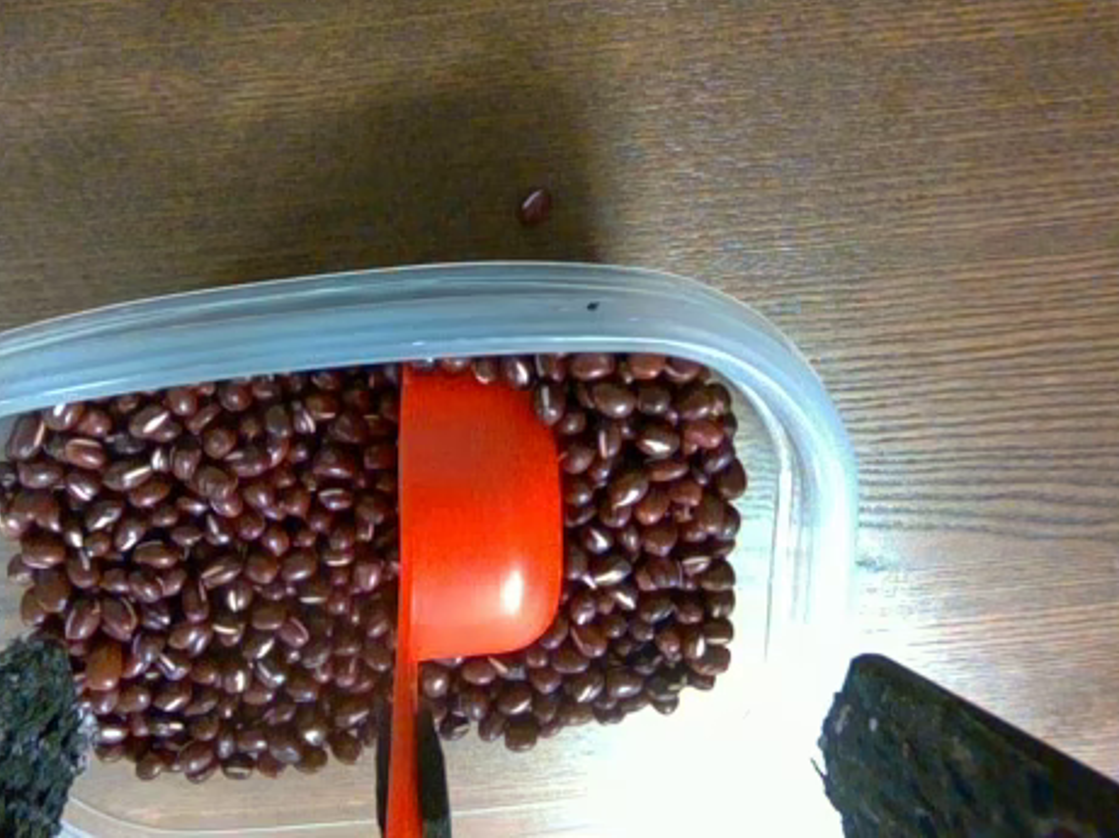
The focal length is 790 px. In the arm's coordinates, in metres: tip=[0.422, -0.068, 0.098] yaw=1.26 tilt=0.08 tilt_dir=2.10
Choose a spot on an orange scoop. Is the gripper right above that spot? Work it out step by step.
Orange scoop: at (479, 448)
Spot straight below the gripper: (451, 516)
Gap right in the picture ≈ 0.005 m
Gap up in the picture ≈ 0.009 m
Picture right, in the arm's axes = (cos(yaw), sin(yaw)) = (cos(1.26), sin(1.26)) = (0.306, 0.952)
Picture up, in the arm's axes = (-sin(yaw), cos(yaw)) = (-0.952, 0.306)
Move = gap right × picture right + gap up × picture up = 0.005 × (0.306, 0.952) + 0.009 × (-0.952, 0.306) = (-0.007, 0.008) m
Goal = tip + move = (0.422, -0.068) + (-0.007, 0.008) = (0.415, -0.060) m
Length of the move = √((-0.007)² + 0.008²) = 0.011 m
Lined up (within 0.02 m)? 0.011 < 0.02, so yes
